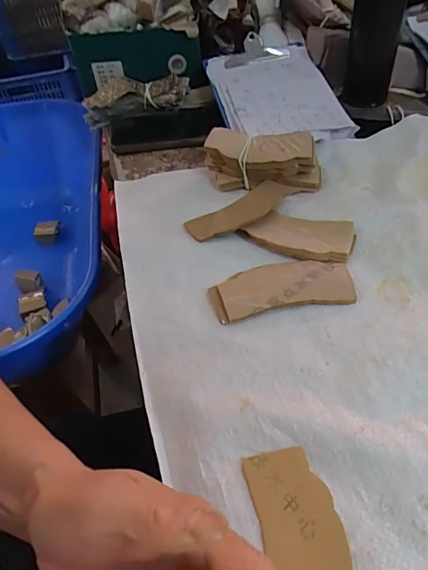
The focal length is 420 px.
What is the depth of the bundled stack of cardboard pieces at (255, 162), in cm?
46.0
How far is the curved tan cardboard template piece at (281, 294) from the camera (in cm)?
36.3
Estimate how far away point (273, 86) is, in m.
0.54
